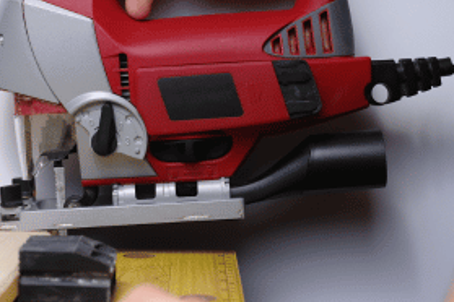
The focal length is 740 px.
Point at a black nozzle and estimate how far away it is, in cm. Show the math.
Position in the image: (324, 166)
Opposite edges: (231, 190), (384, 150)
Size in the image = sqrt((384 - 231)^2 + (190 - 150)^2) = 158 px
Real size: about 9.2 cm
Depth = focal length * real size / size in the image = 740 * 9.2 / 158 = 43.1 cm
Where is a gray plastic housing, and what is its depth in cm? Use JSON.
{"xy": [13, 54], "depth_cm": 42.5}
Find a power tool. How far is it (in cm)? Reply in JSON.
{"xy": [171, 72], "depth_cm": 41.7}
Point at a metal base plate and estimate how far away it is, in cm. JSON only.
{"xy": [121, 215], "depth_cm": 42.2}
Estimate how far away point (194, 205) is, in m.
0.420
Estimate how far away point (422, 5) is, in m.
0.496
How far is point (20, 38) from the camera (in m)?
0.424
